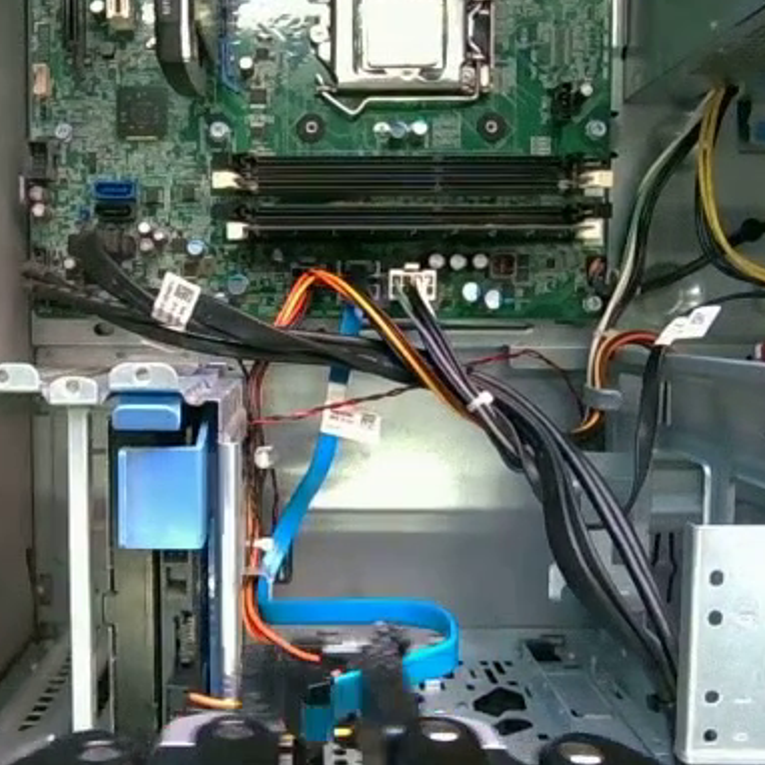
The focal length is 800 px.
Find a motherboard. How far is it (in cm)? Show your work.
Pixel: (347, 75)
Edges: (30, 92), (608, 100)
Apparent span = √((608 - 30)² + (100 - 92)²) = 578 px
Physical span ≈ 24.0 cm
Distance from the camera = focal length · physical span / apparent span = 800 · 24.0 / 578 = 33.2 cm
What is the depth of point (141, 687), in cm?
21.0
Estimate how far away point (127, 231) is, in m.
0.335
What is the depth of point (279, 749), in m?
0.110
